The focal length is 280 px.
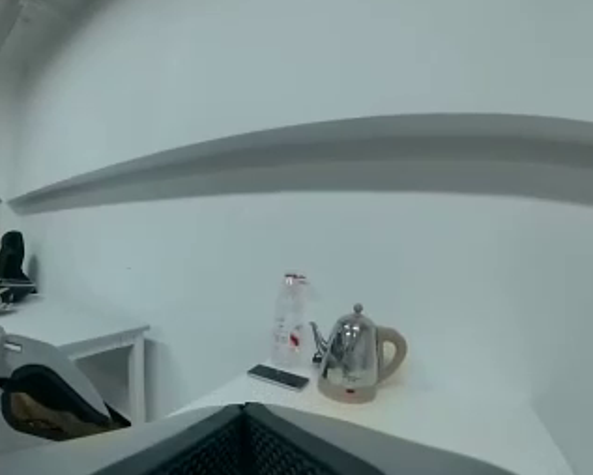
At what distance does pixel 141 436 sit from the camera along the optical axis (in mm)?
66

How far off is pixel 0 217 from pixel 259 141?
309.3 cm

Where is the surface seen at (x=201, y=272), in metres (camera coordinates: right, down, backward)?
(-0.368, 0.132, -1.046)

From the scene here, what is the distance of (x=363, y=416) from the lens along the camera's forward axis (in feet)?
1.85

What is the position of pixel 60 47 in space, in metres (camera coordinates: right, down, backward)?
(-1.840, -1.642, -1.637)

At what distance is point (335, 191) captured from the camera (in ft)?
2.89

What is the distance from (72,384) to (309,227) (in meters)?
0.78

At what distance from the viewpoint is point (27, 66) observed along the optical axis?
6.635ft

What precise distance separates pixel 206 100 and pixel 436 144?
74.7 centimetres

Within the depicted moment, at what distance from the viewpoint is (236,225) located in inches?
39.46

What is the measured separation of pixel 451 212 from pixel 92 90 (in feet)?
5.96

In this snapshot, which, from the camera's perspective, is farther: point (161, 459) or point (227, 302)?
point (227, 302)

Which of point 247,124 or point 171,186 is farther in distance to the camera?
point 171,186

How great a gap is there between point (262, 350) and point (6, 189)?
9.646 ft

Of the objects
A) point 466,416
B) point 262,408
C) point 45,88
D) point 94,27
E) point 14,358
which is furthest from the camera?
point 45,88

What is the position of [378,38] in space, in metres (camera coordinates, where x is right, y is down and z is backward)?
(0.238, -0.548, -0.708)

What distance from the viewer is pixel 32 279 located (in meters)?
1.76

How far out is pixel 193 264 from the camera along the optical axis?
1.06 meters

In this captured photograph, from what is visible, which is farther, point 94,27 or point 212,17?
point 94,27

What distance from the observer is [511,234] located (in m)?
0.69

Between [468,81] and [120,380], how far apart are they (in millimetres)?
1842

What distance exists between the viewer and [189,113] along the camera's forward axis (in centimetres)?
93.9

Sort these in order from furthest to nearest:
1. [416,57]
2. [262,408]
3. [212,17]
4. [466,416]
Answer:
[212,17], [416,57], [466,416], [262,408]
